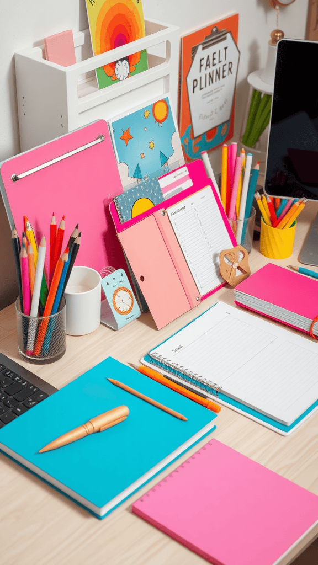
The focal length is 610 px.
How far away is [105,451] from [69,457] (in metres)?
0.05

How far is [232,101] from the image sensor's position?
4.80ft

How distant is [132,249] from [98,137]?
19cm

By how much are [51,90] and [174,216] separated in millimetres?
306

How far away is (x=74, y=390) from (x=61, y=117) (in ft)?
1.41

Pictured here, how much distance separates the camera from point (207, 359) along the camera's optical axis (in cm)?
96

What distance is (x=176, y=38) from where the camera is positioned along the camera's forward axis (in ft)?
3.61

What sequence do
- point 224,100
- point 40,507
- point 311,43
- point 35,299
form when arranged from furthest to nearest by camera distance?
point 224,100 > point 311,43 > point 35,299 > point 40,507

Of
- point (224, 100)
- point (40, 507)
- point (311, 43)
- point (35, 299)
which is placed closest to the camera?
point (40, 507)

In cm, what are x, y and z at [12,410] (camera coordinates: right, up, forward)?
(-20, -18, 85)

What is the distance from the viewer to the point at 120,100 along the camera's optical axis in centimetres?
106

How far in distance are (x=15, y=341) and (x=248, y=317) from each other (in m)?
0.40

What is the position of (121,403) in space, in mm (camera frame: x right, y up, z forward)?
(-53, -171, 861)

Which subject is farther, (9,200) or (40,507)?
(9,200)

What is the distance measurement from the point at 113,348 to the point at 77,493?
0.31 meters

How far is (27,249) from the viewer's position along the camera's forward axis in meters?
0.88

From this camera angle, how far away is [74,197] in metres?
1.00

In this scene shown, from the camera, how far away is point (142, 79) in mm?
1065

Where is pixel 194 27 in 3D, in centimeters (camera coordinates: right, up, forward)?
(7, 54, 128)

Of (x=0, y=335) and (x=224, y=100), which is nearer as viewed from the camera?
(x=0, y=335)

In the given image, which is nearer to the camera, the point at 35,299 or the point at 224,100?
the point at 35,299

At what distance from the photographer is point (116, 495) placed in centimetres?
73

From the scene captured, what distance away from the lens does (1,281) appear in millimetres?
1121
